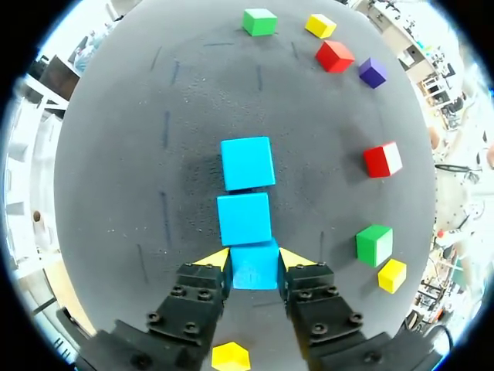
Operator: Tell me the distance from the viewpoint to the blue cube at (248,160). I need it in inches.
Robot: 3.7 in.
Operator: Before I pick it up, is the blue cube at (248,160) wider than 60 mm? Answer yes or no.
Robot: No.
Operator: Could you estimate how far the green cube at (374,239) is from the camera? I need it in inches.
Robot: 4.3 in.
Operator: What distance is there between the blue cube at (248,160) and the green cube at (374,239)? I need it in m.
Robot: 0.127 m.
